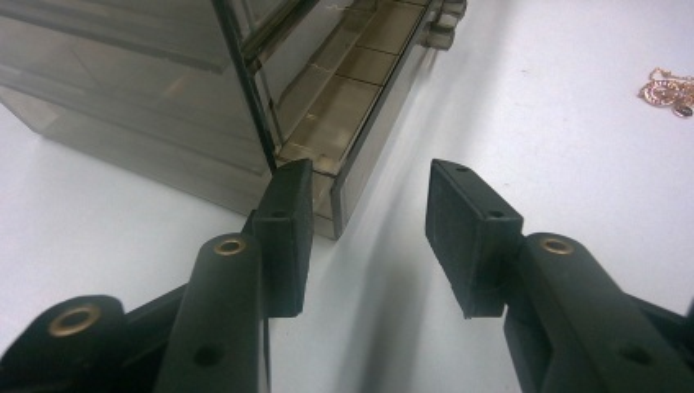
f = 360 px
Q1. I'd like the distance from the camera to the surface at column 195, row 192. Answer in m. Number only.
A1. 0.135

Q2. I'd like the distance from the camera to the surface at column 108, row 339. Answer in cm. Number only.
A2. 5.1

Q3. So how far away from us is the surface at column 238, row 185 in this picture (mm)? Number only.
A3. 107

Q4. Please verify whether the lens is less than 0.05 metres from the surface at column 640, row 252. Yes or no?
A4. No

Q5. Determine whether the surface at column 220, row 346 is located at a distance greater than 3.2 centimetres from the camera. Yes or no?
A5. Yes

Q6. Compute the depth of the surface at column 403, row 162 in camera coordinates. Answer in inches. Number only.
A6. 5.7

